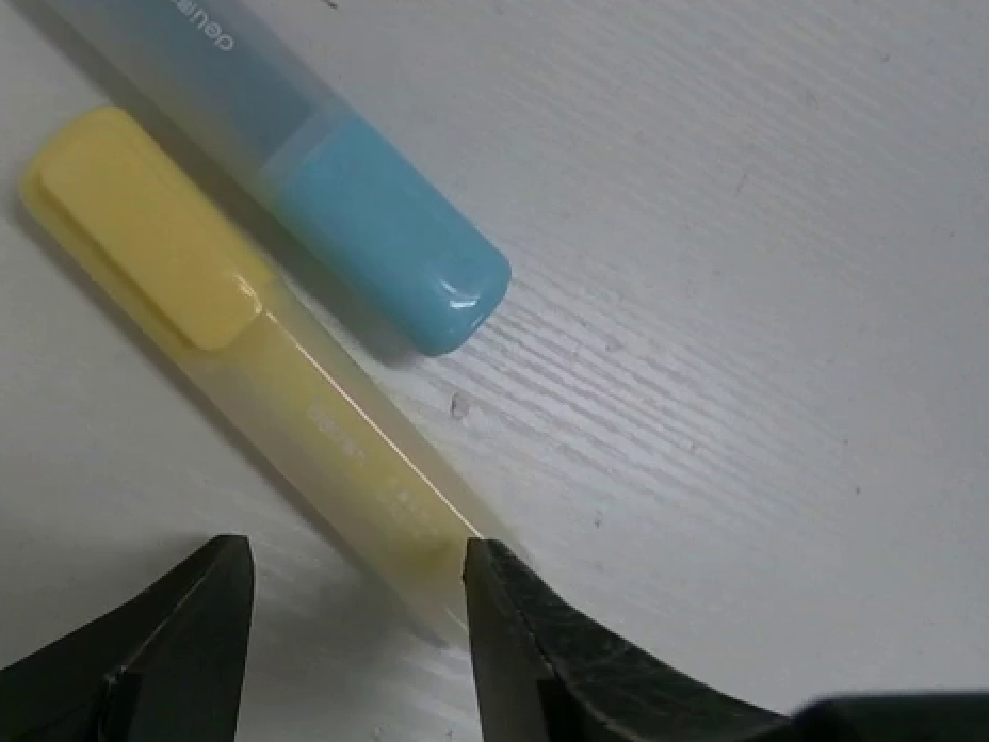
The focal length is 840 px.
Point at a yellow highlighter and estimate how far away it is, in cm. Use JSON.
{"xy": [105, 190], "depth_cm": 13.7}
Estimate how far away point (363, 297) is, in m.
0.150
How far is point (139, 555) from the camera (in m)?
0.153
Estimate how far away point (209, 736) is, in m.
0.120
